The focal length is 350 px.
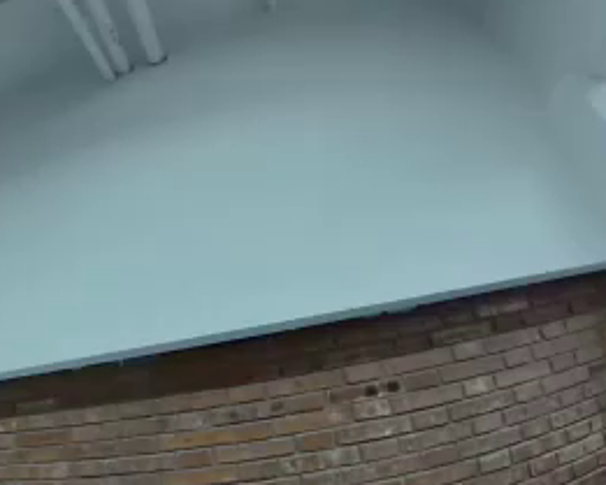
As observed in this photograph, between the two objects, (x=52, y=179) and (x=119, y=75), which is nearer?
(x=52, y=179)

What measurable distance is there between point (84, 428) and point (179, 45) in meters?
1.645

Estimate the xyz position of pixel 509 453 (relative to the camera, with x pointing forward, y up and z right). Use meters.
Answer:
(0.886, -0.558, 0.640)

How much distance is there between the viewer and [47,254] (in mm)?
975

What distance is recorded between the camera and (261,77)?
1.376m

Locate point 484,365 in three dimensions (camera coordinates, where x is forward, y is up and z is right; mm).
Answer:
(1010, -336, 558)

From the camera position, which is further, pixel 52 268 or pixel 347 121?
pixel 347 121

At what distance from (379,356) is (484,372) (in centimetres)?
32.7

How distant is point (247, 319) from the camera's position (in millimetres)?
904

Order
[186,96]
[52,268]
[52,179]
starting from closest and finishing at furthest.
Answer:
1. [52,268]
2. [52,179]
3. [186,96]

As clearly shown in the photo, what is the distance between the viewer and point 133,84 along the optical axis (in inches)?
54.36

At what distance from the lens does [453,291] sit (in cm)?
98.7

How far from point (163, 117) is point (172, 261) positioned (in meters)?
0.628

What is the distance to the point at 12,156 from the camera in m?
1.201

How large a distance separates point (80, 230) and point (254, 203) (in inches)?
23.08

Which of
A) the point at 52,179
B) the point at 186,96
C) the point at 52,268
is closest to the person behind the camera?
the point at 52,268

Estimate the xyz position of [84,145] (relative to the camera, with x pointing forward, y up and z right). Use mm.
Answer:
(1212, 425, -814)

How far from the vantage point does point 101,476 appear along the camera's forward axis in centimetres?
75.4

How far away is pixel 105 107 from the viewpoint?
1313 millimetres

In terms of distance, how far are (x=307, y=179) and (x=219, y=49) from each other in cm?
81.8

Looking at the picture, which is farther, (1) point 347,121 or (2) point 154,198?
(1) point 347,121

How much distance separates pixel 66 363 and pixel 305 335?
730 millimetres

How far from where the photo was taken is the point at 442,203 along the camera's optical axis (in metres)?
1.113
